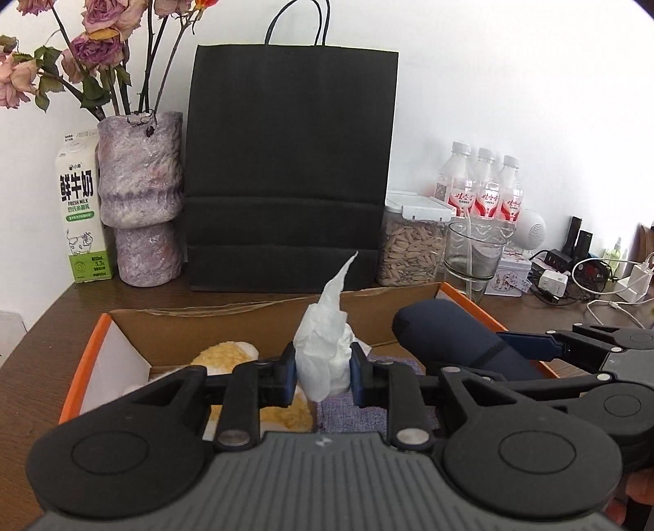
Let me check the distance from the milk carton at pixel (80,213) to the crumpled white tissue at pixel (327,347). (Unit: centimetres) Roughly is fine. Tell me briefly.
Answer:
About 44 centimetres apart.
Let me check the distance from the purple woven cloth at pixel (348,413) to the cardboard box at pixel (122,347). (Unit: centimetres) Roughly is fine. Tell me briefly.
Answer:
About 19 centimetres apart.
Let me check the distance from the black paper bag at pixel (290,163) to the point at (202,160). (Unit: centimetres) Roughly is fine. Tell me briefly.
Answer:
About 11 centimetres apart.
